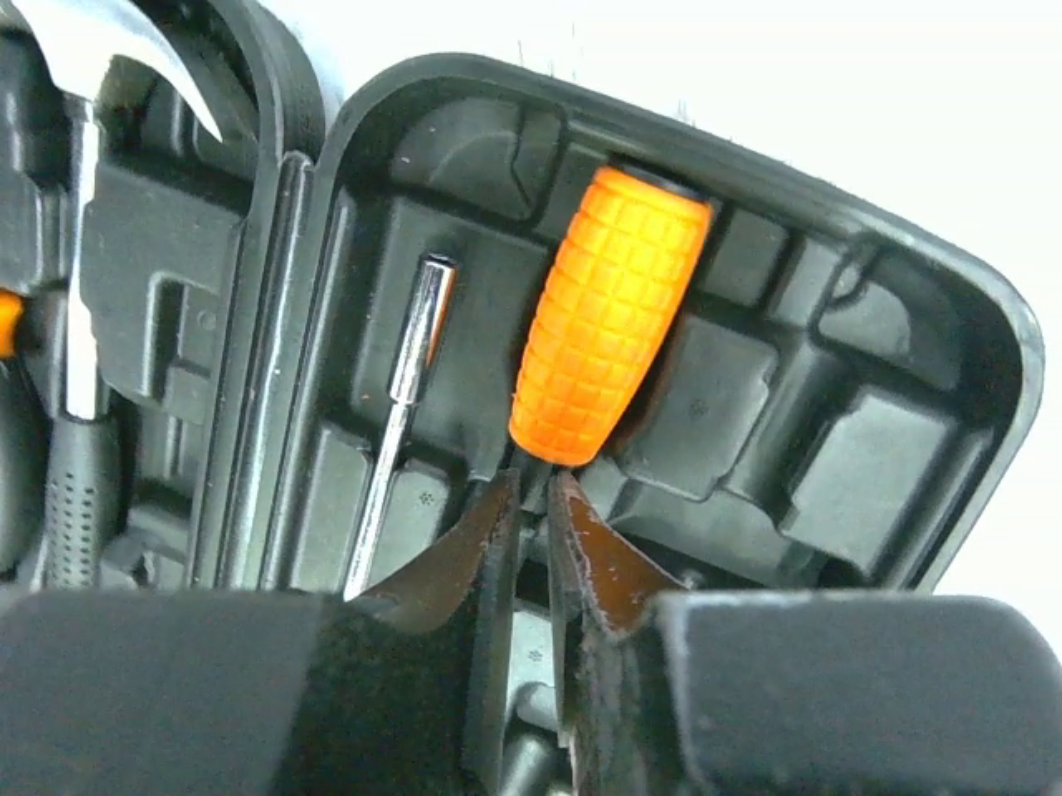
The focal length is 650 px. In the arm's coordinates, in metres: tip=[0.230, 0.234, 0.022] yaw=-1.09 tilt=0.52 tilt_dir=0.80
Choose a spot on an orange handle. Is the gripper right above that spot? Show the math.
Orange handle: at (628, 252)
Where the gripper would land: (533, 486)
Offset right in the picture ≈ 0.020 m
Offset up in the picture ≈ 0.055 m
Picture right, in the arm's axes = (cos(yaw), sin(yaw)) = (cos(-1.09), sin(-1.09)) = (0.462, -0.887)
Picture up, in the arm's axes = (-sin(yaw), cos(yaw)) = (0.887, 0.462)
Move = offset right * picture right + offset up * picture up = 0.020 * (0.462, -0.887) + 0.055 * (0.887, 0.462) = (0.058, 0.008) m
Goal = tip + move = (0.230, 0.234) + (0.058, 0.008) = (0.288, 0.242) m
Length of the move = sqrt(0.058^2 + 0.008^2) = 0.059 m
Lined up (within 0.02 m)? 0.059 >= 0.02, so no
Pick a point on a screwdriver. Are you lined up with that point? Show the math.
Screwdriver: at (425, 314)
Where the gripper would land: (533, 486)
Offset right in the picture ≈ -0.024 m
Offset up in the picture ≈ 0.038 m
Picture right, in the arm's axes = (cos(yaw), sin(yaw)) = (cos(-1.09), sin(-1.09)) = (0.462, -0.887)
Picture up, in the arm's axes = (-sin(yaw), cos(yaw)) = (0.887, 0.462)
Move = offset right * picture right + offset up * picture up = -0.024 * (0.462, -0.887) + 0.038 * (0.887, 0.462) = (0.023, 0.039) m
Goal = tip + move = (0.230, 0.234) + (0.023, 0.039) = (0.253, 0.273) m
Length of the move = sqrt(0.023^2 + 0.039^2) = 0.045 m
Lined up (within 0.02 m)? 0.045 >= 0.02, so no
